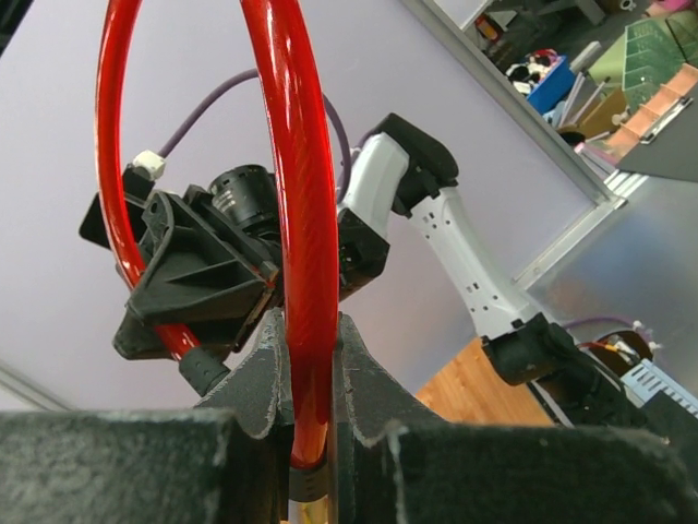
Need to know how much deeper the spot at pixel (520, 47) is than the spot at pixel (319, 426). Give it in centimeters. Say it as you would aloud.
four hundred two centimetres
From where the camera sits, does the spot at pixel (12, 394) lie nearer than the spot at pixel (23, 138)? Return a boolean.
false
Which is nearer to us in this shot, the spot at pixel (12, 219) or the spot at pixel (279, 80)?
the spot at pixel (279, 80)
Could you estimate how far the spot at pixel (505, 413) is from the camera? Give it in centimeters. Say it as you would aloud.
seventy-one centimetres
what is distance between the spot at pixel (12, 394) and the spot at pixel (279, 80)
Give it in centimeters. Say it as you would aloud.
one hundred seven centimetres
